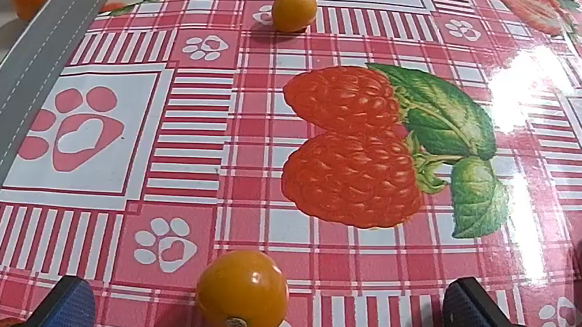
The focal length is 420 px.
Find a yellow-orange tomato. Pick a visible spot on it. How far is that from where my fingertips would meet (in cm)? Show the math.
Where the fingertips would meet: pixel (267, 269), depth ≈ 13.1 cm
Yellow-orange tomato: pixel (295, 7), depth ≈ 17.9 cm
Ahead = object depth - fingertip depth = 17.9 - 13.1 = 4.8 cm
Right of the fingertips ≈ 1.3 cm
Down from the fingertips ≈ -10.3 cm
Straight-line distance = √(ahead² + right² + down²) = √(4.8² + 1.3² + (-10.3)²) = 11.4 cm
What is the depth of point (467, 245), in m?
0.124
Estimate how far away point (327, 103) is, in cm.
16.1
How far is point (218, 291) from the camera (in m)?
0.096
